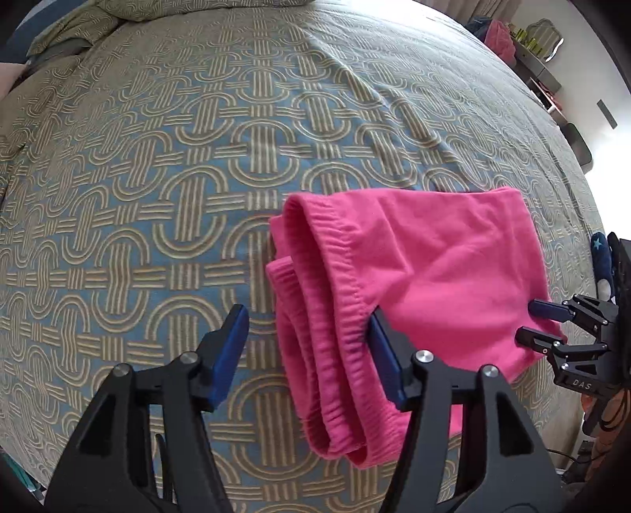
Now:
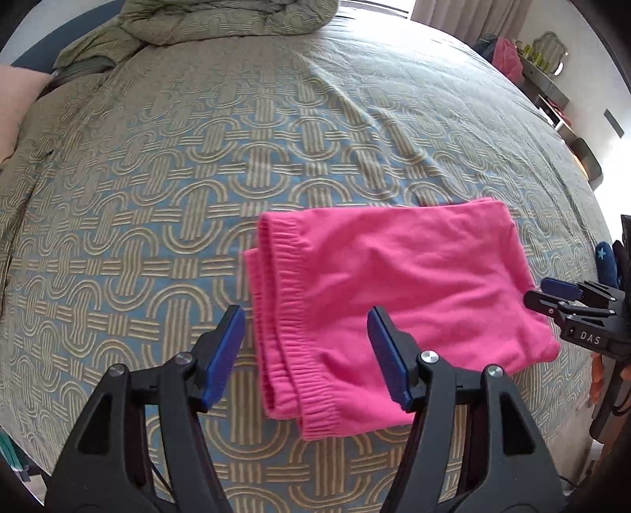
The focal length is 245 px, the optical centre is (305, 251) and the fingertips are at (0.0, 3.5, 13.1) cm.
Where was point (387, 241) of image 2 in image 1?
[424, 230]
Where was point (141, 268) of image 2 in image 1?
[132, 278]
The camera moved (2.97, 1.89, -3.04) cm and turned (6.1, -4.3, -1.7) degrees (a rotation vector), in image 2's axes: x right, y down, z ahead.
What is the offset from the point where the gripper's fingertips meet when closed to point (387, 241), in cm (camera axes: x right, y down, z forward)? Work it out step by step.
Same point in image 1: (424, 230)
Lens distortion: too large to triangulate
Depth ≈ 18.7 cm
Right of the camera ≈ 6.5 cm
Down from the camera ≈ -0.8 cm
From the fingertips = (right, down, depth) - fingertips = (6.5, -0.8, 18.7) - (0.0, 3.5, 13.1) = (6.5, -4.3, 5.6) cm
If I closed now, would that point be between the fingertips? no
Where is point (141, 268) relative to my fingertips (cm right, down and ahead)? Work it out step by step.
Same point in image 1: (132, 278)
Lens distortion: large, but it has little effect on this depth
Corrected for the turn = (132, 278) rotated by (-6.1, 4.3, 1.7) degrees = (155, 298)
Parallax in y = 298 - 268 = 30 px
Pixels from centre = 298 - 251 = 47 px
Depth = (focal length × move down - pixels from centre × move ahead) / parallax = (245 × 1.89 - 47 × (-3.04)) / 30 = (463.05 - (-142.88)) / 30 = 605.93 / 30 = 20.2 cm
Right of the camera ≈ -16.2 cm
Down from the camera ≈ 1.7 cm
From the fingertips = (right, down, depth) - fingertips = (-16.2, 1.7, 20.2) - (0.0, 3.5, 13.1) = (-16.2, -1.8, 7.1) cm
If I closed now, would that point be between the fingertips? no
